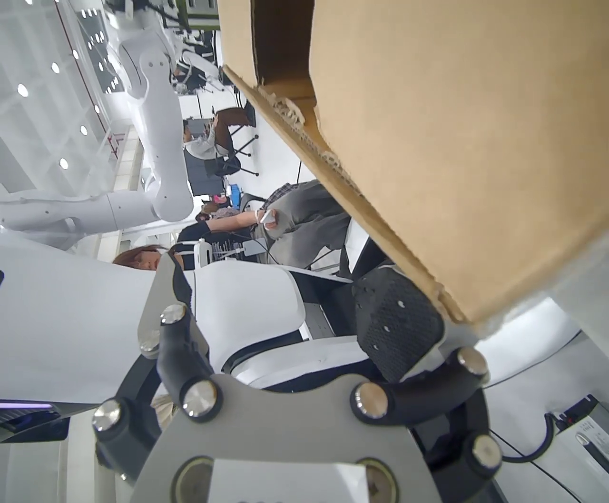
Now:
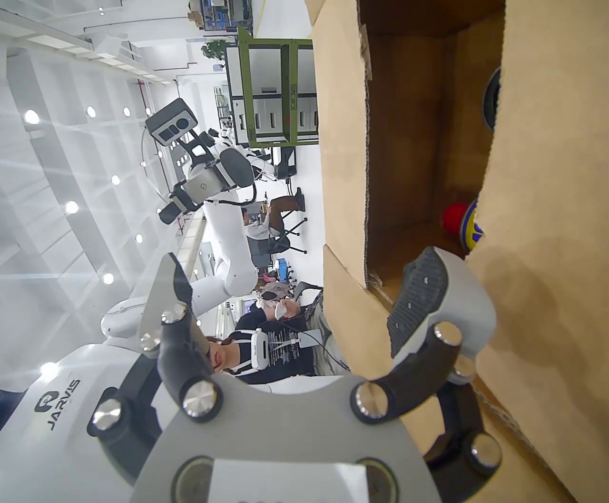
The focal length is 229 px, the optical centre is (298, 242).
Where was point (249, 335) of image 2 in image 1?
[191, 246]
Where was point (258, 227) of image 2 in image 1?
[202, 144]
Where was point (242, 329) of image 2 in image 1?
[184, 240]
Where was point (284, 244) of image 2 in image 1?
[234, 165]
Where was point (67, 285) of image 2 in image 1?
out of view
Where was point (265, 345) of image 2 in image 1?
[209, 254]
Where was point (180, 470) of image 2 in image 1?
on the gripper
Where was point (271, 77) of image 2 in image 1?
out of view
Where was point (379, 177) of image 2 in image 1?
out of view
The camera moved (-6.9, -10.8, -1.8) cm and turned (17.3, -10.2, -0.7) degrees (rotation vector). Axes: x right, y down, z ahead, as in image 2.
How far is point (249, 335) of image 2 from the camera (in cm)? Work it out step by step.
Match in image 1: (191, 246)
Lens distortion: small
Without the rotation = (191, 246) rotated by (-17.3, 10.2, 0.7) degrees = (233, 314)
Disparity in y = 314 - 335 = -21 px
Pixels from centre = 314 - 242 = 72 px
Depth = (focal length * move down - pixels from centre * move ahead) / disparity = (229 * (-10.8) - 72 * (-1.8)) / (-21) = (-2473.2 - (-129.6)) / (-21) = -2343.6 / (-21) = 111.6 cm
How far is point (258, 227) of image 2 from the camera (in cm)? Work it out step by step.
Match in image 1: (202, 144)
Lens distortion: small
Without the rotation = (202, 144) rotated by (-17.3, 10.2, 0.7) degrees = (253, 221)
Disparity in y = 221 - 227 = -6 px, too small to triangulate
Estimated depth: about 337.8 cm
